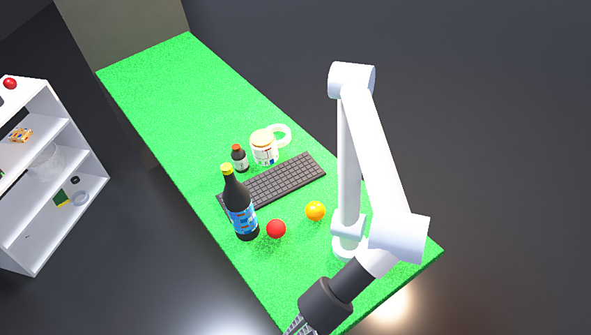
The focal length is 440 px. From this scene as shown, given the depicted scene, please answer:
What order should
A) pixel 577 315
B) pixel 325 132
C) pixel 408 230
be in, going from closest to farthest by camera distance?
1. pixel 408 230
2. pixel 577 315
3. pixel 325 132

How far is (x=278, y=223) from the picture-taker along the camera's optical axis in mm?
1305

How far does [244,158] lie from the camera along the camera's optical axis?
1.50 m

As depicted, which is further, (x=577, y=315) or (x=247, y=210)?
(x=577, y=315)

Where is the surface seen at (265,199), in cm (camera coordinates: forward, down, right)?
(142.1, 10.3, -9.6)

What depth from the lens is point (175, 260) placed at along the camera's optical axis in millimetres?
2154

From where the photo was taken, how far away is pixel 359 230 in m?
1.15

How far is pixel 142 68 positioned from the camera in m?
2.05

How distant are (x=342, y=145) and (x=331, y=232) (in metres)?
0.29

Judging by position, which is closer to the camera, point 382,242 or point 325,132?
point 382,242

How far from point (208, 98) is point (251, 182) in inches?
21.64

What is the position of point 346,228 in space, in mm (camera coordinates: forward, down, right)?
(1159, 162, 136)

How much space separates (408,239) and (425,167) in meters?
1.82

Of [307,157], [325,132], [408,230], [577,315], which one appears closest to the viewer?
[408,230]

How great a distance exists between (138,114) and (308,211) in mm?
920

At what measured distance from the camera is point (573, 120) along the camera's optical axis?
97.84 inches

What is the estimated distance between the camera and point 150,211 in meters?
2.38

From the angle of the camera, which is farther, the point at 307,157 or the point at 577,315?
the point at 577,315

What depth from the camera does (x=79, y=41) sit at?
1.96 m

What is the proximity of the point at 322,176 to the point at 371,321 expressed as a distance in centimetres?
75.4

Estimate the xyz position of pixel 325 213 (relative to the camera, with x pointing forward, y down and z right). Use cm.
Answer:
(134.7, 14.1, 9.1)

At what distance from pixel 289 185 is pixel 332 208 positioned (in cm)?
16.5

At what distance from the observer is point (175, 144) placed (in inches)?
65.89
